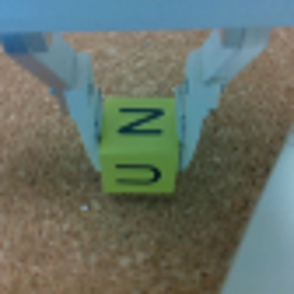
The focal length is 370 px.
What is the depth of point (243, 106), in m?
0.227
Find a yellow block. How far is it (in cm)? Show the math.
Position in the image: (138, 145)
Edge pixels: (138, 99), (138, 190)
Size in pixels = 190 - 99 = 91 px
Real size: about 4.7 cm
Depth = focal length * real size / size in pixels = 370 * 4.7 / 91 = 19.1 cm
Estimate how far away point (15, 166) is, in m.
0.214
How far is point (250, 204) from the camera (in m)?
0.194
